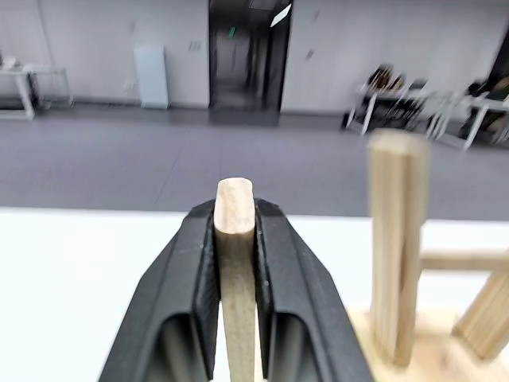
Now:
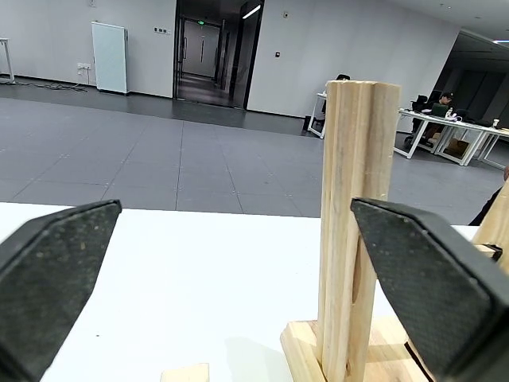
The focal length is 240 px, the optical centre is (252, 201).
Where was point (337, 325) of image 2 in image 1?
[388, 307]
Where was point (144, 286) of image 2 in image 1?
hidden
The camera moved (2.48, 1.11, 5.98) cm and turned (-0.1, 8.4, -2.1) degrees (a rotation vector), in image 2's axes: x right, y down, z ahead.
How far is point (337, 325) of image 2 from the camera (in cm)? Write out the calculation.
Same point in image 1: (388, 307)
Lens distortion: small
With the camera's turn undone = (388, 307) rotated by (0.1, -8.4, 2.1) degrees = (341, 303)
Parallax in y = 303 - 325 = -22 px
Pixels from centre = 303 - 201 = 102 px
Depth = (focal length * move down - pixels from centre * move ahead) / parallax = (240 * 1.11 - 102 * 5.98) / (-22) = (266.4 - 609.96) / (-22) = -343.56 / (-22) = 15.6 cm
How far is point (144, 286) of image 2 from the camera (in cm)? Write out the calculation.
Same point in image 1: hidden, so can't triangulate
Estimated depth ≈ 27.8 cm
